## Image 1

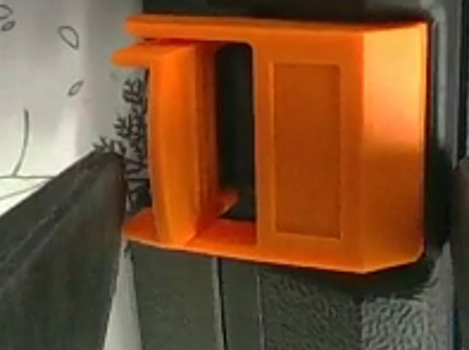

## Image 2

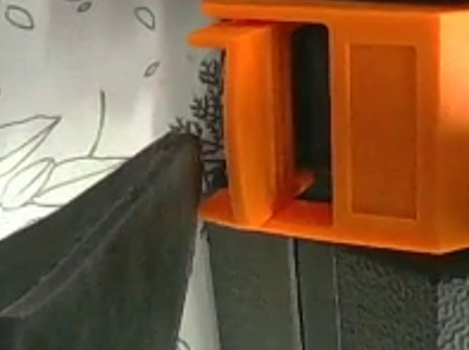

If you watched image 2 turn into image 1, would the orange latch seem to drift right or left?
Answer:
left
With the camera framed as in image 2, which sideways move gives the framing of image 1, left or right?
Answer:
right
